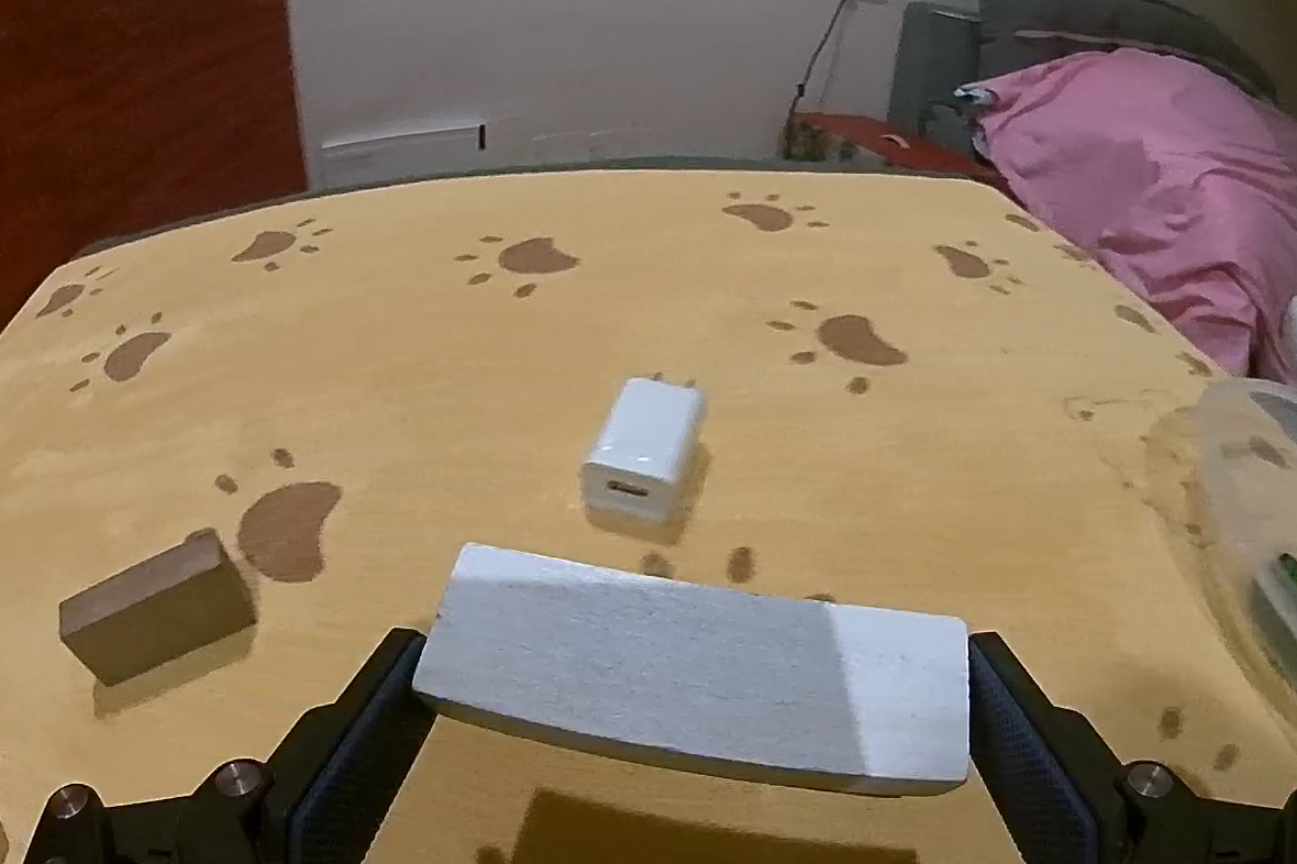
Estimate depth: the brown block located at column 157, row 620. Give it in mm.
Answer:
about 139 mm
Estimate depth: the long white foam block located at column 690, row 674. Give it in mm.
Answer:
about 101 mm
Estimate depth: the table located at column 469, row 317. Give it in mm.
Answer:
about 285 mm
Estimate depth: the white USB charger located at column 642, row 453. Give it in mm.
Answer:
about 203 mm
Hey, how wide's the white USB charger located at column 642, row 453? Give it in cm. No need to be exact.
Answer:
about 3 cm
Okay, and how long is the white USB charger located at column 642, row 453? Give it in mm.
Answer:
about 49 mm
